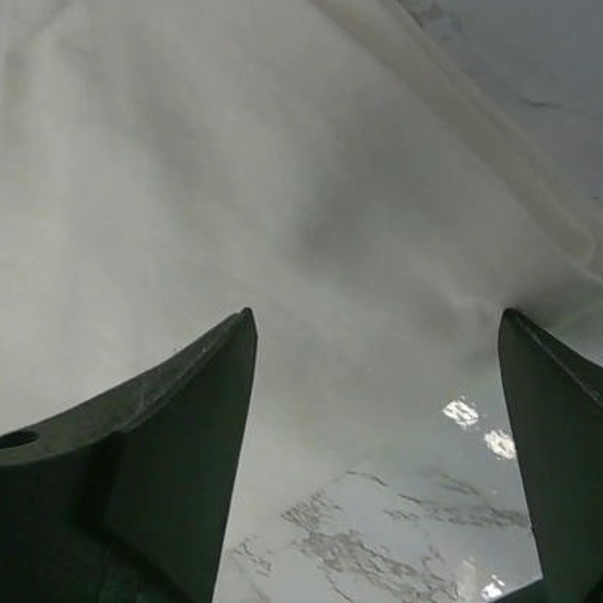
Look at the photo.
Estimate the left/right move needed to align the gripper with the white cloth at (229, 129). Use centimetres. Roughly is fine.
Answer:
4 centimetres to the left
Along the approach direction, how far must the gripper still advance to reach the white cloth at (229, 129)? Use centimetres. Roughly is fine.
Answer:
Approx. 5 centimetres
